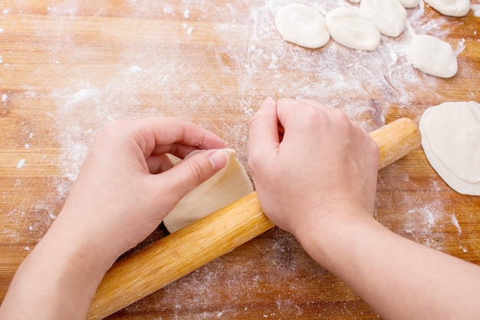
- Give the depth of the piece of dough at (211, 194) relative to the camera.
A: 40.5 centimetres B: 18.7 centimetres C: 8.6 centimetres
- A: 40.5 centimetres
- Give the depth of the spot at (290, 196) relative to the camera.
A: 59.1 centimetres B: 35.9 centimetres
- B: 35.9 centimetres
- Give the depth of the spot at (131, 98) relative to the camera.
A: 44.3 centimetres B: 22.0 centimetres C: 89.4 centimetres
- A: 44.3 centimetres
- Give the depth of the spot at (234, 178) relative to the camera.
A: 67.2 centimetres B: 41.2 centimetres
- B: 41.2 centimetres
